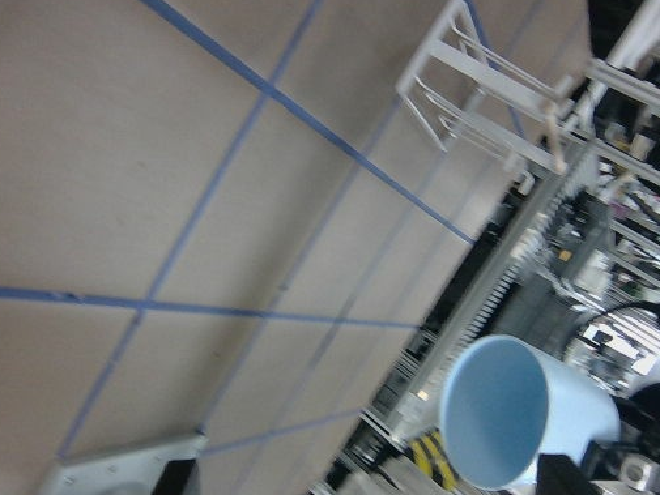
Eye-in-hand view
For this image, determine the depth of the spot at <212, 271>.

Roughly 65.4cm from the viewpoint.

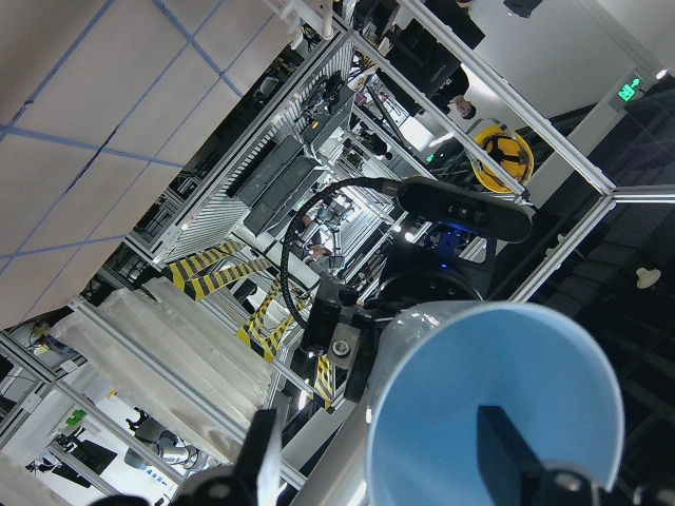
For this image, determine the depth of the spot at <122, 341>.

Roughly 141.2cm from the viewpoint.

